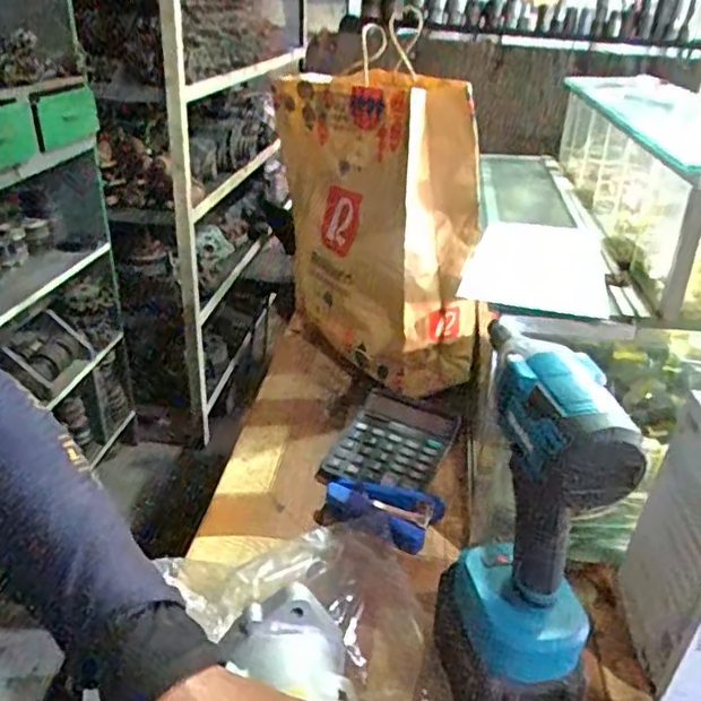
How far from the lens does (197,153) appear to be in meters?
2.170

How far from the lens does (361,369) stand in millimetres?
940

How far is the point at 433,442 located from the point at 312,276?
0.378 m

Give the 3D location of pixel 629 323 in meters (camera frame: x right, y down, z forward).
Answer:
(0.215, -0.021, 0.516)

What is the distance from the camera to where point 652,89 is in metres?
0.913

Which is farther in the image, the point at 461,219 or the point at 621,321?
the point at 461,219

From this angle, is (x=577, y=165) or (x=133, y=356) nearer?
(x=577, y=165)

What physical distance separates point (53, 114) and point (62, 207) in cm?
39.6

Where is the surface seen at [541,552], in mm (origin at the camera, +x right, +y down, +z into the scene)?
(120, 127, 423)

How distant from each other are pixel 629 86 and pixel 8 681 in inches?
48.58

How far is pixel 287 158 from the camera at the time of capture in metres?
1.098

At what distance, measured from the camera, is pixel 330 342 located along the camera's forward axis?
1.037 meters

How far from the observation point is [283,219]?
279.0 cm

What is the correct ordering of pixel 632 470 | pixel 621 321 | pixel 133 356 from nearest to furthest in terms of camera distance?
pixel 632 470
pixel 621 321
pixel 133 356

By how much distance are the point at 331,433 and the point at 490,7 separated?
2.583ft

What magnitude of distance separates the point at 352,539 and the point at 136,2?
5.437 ft

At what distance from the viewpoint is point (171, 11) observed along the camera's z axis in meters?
1.698

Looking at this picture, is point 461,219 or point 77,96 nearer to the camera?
point 461,219

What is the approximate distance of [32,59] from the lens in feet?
5.176

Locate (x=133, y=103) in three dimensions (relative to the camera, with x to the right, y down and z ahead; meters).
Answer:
(-0.603, -0.689, 1.864)

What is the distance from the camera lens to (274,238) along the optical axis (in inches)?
110.78

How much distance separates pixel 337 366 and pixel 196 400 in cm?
129.8

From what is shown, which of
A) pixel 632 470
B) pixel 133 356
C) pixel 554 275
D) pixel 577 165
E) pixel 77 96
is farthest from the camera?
pixel 133 356
